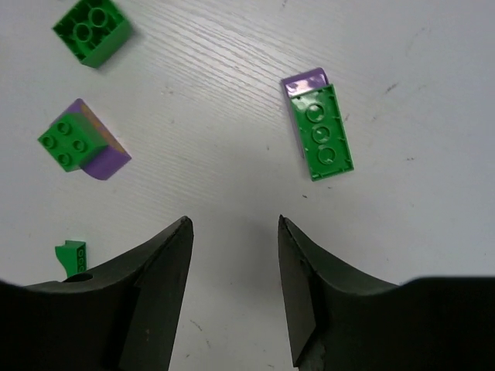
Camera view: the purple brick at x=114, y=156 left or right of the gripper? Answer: Left, judging by the image.
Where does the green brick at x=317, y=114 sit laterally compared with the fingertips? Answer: Maybe 5.6 cm right.
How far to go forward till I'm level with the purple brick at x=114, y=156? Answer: Approx. 9.4 cm.
